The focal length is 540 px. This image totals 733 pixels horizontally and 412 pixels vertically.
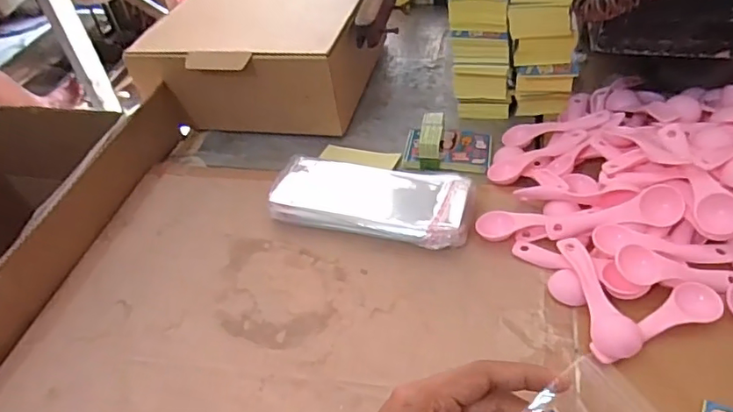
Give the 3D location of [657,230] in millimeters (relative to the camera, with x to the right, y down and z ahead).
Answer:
(251, 22, 454)

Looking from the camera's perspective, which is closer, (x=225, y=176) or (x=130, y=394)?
(x=130, y=394)

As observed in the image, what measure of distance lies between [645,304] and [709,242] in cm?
9.3

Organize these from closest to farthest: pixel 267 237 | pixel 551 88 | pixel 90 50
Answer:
pixel 267 237
pixel 551 88
pixel 90 50

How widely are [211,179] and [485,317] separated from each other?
347mm

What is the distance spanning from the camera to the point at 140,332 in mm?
466

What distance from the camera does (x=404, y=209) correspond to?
501mm

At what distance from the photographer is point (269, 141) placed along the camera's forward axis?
658mm

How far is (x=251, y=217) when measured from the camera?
1.828ft

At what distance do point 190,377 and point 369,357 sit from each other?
144 mm

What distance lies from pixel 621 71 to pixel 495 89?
213mm

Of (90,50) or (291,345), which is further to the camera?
(90,50)

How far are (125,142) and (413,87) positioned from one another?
365 mm

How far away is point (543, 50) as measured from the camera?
0.582 meters

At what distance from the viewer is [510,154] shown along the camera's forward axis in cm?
58.5

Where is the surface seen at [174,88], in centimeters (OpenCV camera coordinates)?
(-22.9, -13.8, 65.6)

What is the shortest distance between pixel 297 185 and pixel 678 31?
0.390 m

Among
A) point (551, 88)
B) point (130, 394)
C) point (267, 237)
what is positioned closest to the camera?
point (130, 394)

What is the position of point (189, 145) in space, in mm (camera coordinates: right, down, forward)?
(-218, -73, 674)

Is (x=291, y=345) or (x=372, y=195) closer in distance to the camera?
(x=291, y=345)

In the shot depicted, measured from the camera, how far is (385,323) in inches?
17.45

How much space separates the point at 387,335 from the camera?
17.10 inches

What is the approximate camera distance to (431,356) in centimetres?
41.7
